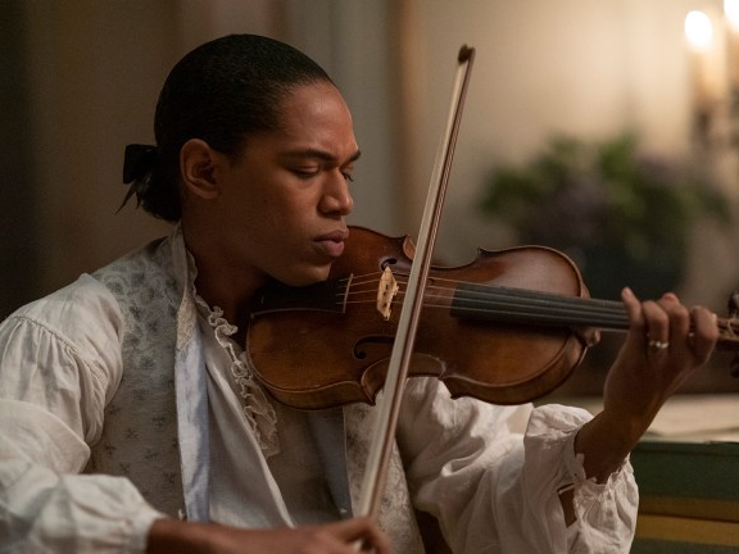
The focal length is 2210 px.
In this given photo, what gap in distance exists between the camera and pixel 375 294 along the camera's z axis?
7.68ft

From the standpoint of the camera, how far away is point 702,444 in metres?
2.87

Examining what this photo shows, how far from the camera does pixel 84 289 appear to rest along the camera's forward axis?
2361 mm

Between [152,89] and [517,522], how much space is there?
5.05 feet

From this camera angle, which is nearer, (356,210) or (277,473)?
(277,473)

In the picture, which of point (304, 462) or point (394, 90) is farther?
point (394, 90)

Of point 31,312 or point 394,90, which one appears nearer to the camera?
point 31,312

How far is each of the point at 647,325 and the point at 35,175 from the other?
5.80 ft

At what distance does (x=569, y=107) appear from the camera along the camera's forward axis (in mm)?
5997

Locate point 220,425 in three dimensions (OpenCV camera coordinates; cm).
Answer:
(-16, 16, 233)

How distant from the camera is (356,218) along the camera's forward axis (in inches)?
183

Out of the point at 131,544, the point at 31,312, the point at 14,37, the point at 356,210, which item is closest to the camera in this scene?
the point at 131,544

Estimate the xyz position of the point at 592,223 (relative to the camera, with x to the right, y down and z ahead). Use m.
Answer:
(0.57, -0.14, 5.67)

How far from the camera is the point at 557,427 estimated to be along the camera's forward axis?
2350 mm

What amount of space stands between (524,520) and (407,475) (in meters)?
0.31

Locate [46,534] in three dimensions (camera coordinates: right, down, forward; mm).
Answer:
(-263, 210, 1810)

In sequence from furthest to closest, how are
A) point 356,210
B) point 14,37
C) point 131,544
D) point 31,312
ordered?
point 356,210 → point 14,37 → point 31,312 → point 131,544

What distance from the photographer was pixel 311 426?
97.8 inches

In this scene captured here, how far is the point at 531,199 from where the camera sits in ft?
18.6

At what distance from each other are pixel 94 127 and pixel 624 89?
107 inches

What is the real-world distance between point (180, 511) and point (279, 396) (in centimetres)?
16

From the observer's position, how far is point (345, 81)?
15.5ft

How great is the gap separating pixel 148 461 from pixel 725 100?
4058 mm
